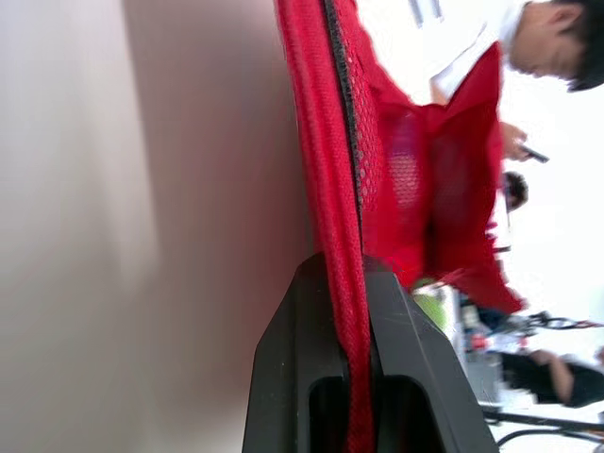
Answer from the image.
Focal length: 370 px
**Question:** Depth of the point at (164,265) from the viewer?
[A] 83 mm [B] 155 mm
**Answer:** [A]

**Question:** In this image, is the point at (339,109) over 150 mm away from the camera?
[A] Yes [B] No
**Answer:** [B]

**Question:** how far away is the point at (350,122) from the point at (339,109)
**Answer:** 3 mm.

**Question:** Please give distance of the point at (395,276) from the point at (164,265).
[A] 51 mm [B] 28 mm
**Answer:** [A]

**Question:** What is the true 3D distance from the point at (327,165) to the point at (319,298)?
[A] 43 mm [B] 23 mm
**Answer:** [B]

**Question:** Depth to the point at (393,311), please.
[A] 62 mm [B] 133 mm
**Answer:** [A]

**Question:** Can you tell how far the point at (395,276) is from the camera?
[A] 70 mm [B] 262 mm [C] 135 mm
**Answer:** [A]

